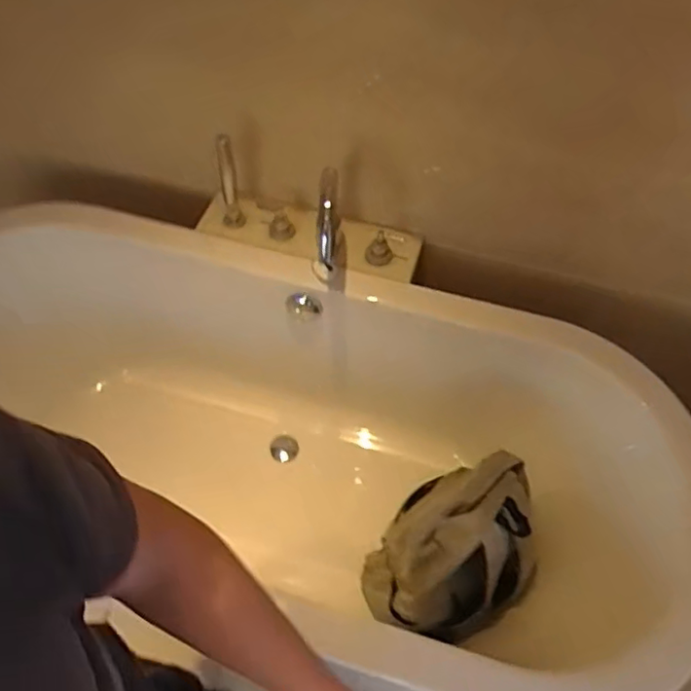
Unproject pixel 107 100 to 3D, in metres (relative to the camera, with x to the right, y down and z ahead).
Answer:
(-0.491, -0.505, 1.300)

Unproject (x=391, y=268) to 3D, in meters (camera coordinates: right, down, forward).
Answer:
(0.092, -0.154, 1.250)

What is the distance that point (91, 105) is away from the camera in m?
1.320

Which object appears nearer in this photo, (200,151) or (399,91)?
(399,91)

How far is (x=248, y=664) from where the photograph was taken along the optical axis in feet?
1.519

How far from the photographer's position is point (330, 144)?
138.0 cm

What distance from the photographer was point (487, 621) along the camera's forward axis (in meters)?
1.140

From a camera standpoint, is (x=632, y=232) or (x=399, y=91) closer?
(x=399, y=91)

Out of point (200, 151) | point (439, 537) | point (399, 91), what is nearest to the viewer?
point (439, 537)

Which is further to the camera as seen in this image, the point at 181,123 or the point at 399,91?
the point at 181,123

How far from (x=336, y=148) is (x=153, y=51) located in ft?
1.400

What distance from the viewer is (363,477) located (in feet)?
4.551

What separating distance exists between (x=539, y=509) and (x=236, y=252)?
815 millimetres

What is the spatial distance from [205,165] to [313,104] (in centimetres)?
39.3

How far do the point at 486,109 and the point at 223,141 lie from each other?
50.0 centimetres

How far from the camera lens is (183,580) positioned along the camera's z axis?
44.3cm

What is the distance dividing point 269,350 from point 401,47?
0.639 meters

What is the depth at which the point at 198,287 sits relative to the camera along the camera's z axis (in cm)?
125.5

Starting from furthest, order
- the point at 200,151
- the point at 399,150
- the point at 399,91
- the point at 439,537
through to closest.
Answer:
the point at 200,151 → the point at 399,150 → the point at 399,91 → the point at 439,537

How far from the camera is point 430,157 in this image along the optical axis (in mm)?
1304

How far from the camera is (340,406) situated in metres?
1.379

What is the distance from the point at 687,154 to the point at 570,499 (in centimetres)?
71.3

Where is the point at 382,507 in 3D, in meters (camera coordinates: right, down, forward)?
(0.081, 0.352, 1.367)
